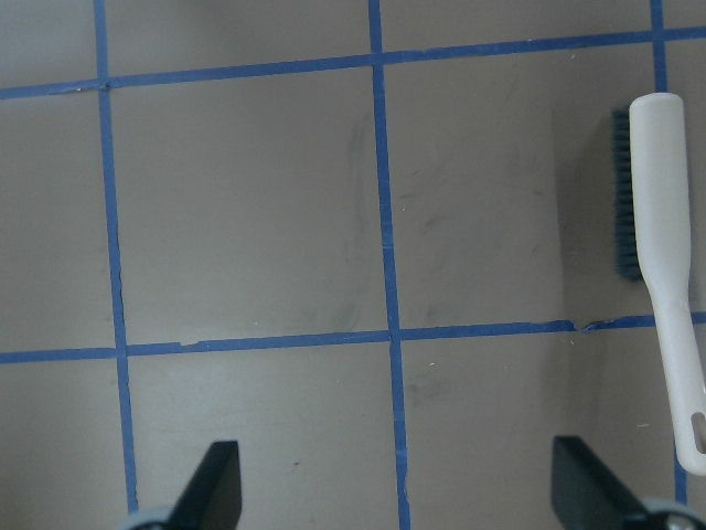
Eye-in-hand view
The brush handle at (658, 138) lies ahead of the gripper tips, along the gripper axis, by 231 mm.
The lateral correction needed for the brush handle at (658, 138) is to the right.
